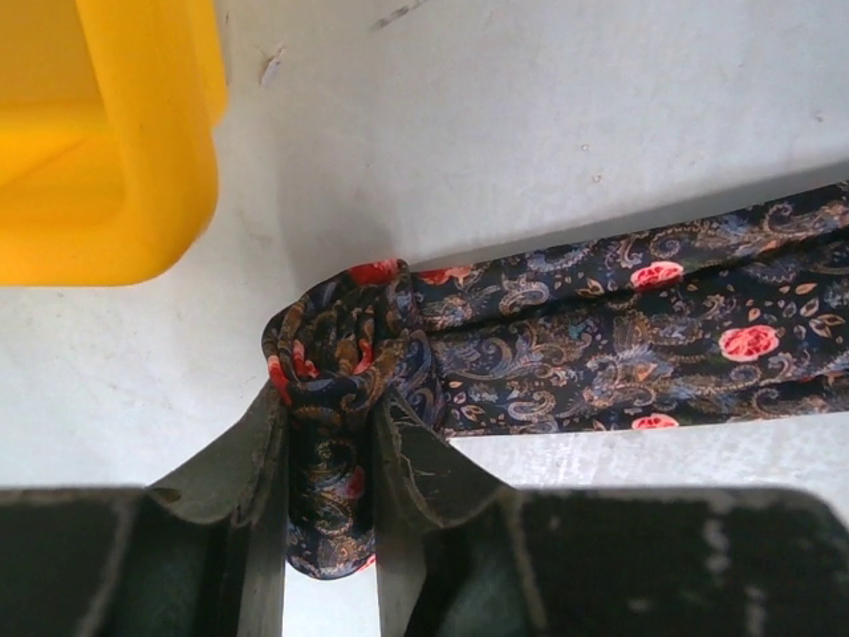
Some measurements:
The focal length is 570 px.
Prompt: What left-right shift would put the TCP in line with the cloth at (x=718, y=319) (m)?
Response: right by 0.095 metres

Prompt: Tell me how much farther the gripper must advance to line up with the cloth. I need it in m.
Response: 0.008 metres

